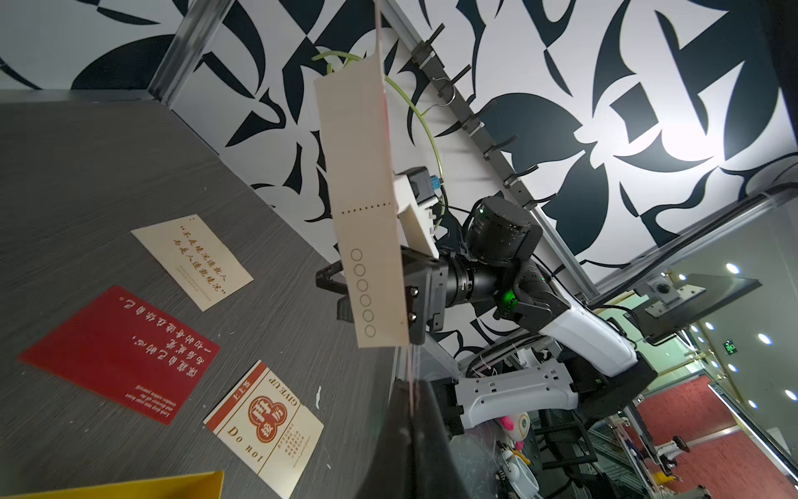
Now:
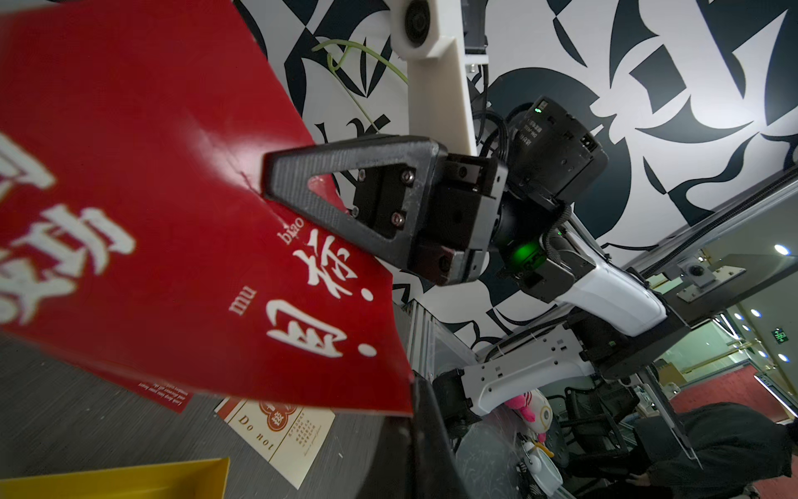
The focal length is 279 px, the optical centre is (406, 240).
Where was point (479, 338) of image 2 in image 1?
[462, 348]
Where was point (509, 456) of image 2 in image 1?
[489, 464]
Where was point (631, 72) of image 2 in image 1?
[611, 105]
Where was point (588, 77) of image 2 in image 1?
[573, 106]
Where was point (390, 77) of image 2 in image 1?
[389, 92]
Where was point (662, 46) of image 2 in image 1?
[639, 84]
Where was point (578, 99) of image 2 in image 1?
[563, 126]
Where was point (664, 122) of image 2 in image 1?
[638, 152]
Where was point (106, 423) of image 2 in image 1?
[90, 436]
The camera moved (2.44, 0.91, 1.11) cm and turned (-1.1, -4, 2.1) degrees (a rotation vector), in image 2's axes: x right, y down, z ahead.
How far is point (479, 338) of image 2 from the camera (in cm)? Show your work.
Same point in image 1: (462, 348)
Lens distortion: small
With the camera's turn undone = (462, 348) rotated by (1.1, 4, -2.1) degrees = (486, 341)
Shift in x = 486 − 479 = 7 px, too small to triangulate
Estimated depth ≈ 88.4 cm
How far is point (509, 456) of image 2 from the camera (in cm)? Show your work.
Same point in image 1: (489, 464)
Lens distortion: small, but non-square pixels can throw off triangulation
Estimated depth ≈ 71.3 cm
